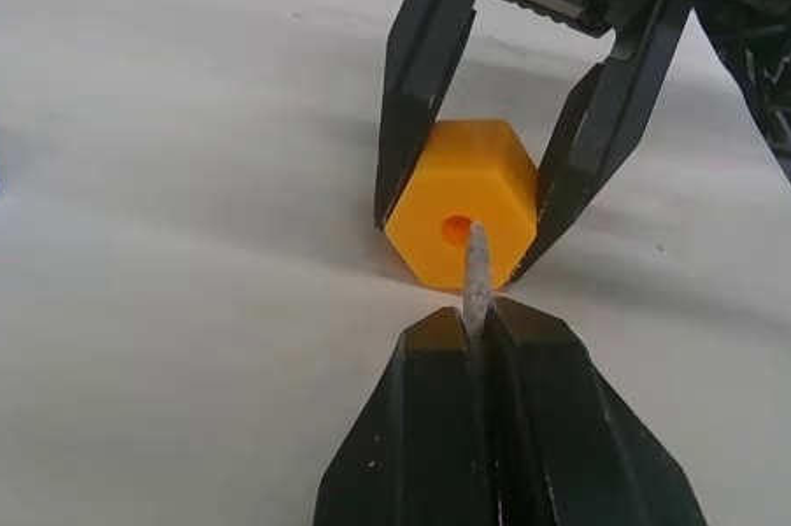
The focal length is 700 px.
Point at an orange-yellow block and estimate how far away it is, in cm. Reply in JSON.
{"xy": [474, 174], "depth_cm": 13.6}
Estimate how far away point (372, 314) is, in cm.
14.1
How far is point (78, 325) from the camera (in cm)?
12.6
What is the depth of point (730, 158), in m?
0.249
